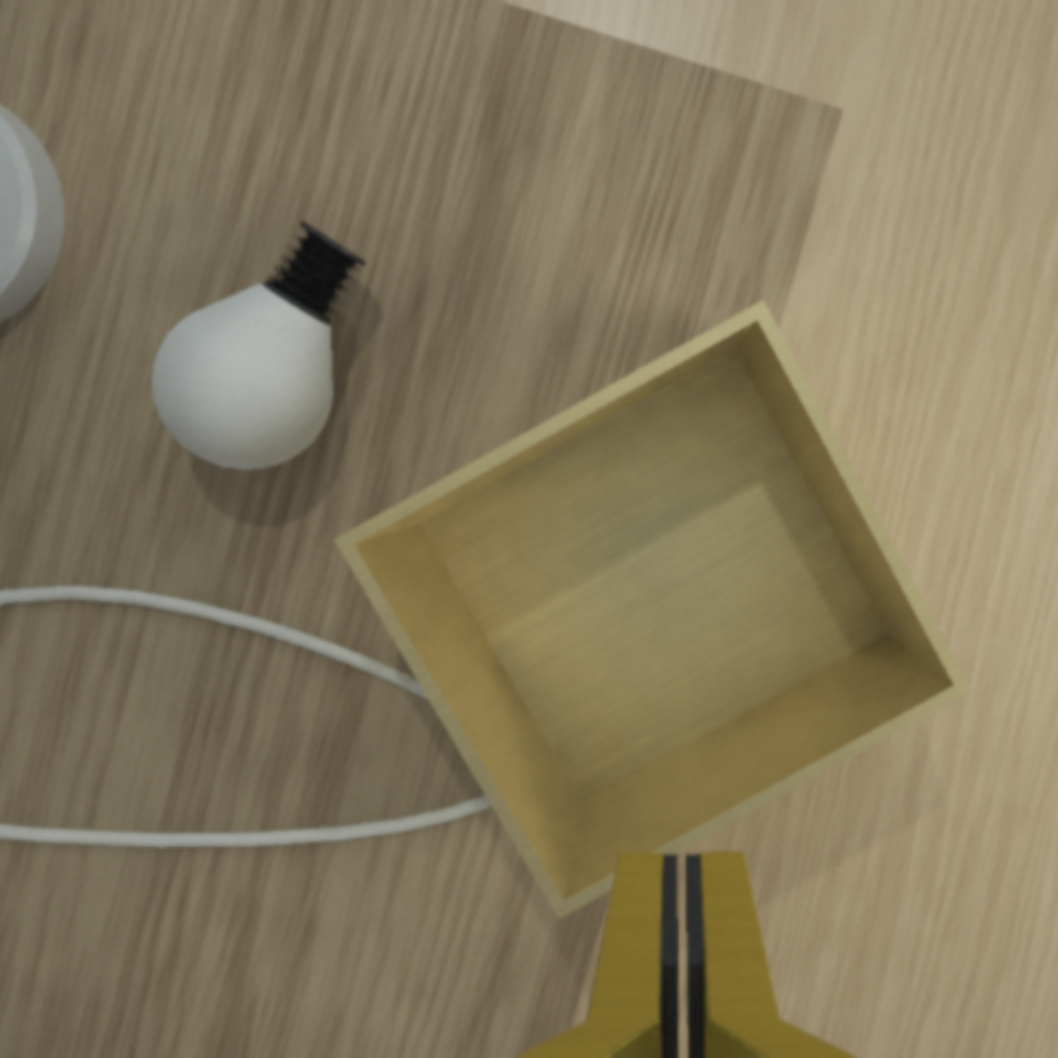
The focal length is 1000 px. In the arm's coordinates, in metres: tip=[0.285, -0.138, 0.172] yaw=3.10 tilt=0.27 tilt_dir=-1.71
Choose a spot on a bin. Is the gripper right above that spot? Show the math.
Bin: pixel (655, 609)
Where the gripper would land: (660, 599)
Offset right in the image: about -0.002 m
Offset up in the image: about -0.004 m
Image right, in the arm's axes = (cos(yaw), sin(yaw)) = (cos(3.10), sin(3.10)) = (-0.999, 0.042)
Image up, in the arm's axes = (-sin(yaw), cos(yaw)) = (-0.042, -0.999)
Move = offset right * image right + offset up * image up = -0.002 * (-0.999, 0.042) + (-0.004) * (-0.042, -0.999) = (0.002, 0.004) m
Goal = tip + move = (0.285, -0.138) + (0.002, 0.004) = (0.287, -0.134) m
Length of the move = sqrt(0.002^2 + 0.004^2) = 0.004 m
Lined up (within 0.02 m)? 0.004 < 0.02, so yes
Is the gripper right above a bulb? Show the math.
Bulb: pixel (256, 362)
Where the gripper would land: (660, 599)
Offset right in the image: about -0.130 m
Offset up in the image: about 0.087 m
Image right, in the arm's axes = (cos(yaw), sin(yaw)) = (cos(3.10), sin(3.10)) = (-0.999, 0.042)
Image up, in the arm's axes = (-sin(yaw), cos(yaw)) = (-0.042, -0.999)
Move = offset right * image right + offset up * image up = -0.130 * (-0.999, 0.042) + 0.087 * (-0.042, -0.999) = (0.126, -0.092) m
Goal = tip + move = (0.285, -0.138) + (0.126, -0.092) = (0.411, -0.230) m
Length of the move = sqrt(0.126^2 + (-0.092)^2) = 0.156 m
Lined up (within 0.02 m)? 0.156 >= 0.02, so no
